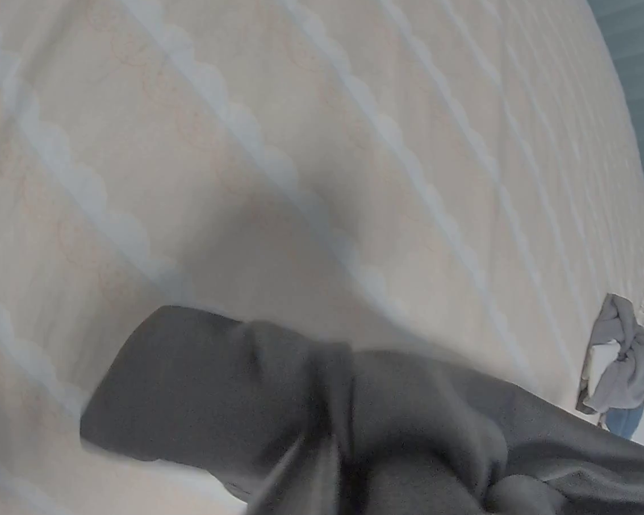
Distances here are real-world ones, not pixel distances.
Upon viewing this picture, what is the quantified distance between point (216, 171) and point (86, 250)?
7.0 cm

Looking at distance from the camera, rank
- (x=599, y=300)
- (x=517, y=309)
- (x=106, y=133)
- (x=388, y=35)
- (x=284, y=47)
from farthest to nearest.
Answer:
(x=599, y=300)
(x=517, y=309)
(x=388, y=35)
(x=284, y=47)
(x=106, y=133)

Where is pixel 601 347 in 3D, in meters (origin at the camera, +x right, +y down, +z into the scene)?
(0.464, 0.150, 0.350)

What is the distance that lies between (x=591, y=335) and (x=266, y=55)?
598 mm

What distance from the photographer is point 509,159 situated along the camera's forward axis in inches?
9.31

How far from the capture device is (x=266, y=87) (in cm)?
14.5

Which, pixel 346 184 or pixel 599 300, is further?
pixel 599 300

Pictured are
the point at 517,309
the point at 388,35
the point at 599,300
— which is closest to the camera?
the point at 388,35

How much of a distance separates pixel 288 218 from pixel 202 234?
0.04 m

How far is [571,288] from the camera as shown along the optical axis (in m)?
0.32

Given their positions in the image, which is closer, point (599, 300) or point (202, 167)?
point (202, 167)

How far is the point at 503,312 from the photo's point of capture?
240 mm

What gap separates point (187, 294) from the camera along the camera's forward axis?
0.13 meters

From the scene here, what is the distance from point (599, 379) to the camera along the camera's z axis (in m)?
0.34

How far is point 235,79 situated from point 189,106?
28 mm

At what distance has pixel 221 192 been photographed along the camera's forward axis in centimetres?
13.9

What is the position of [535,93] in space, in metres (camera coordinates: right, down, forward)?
(0.244, -0.196, 0.265)

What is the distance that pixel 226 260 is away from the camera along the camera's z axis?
0.464 ft

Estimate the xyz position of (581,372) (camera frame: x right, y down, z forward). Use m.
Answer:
(0.446, 0.200, 0.371)

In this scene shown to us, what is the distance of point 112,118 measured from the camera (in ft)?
0.38

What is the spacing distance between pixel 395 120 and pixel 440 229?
82 mm

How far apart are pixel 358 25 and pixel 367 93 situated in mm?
52

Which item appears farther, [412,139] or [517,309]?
[517,309]
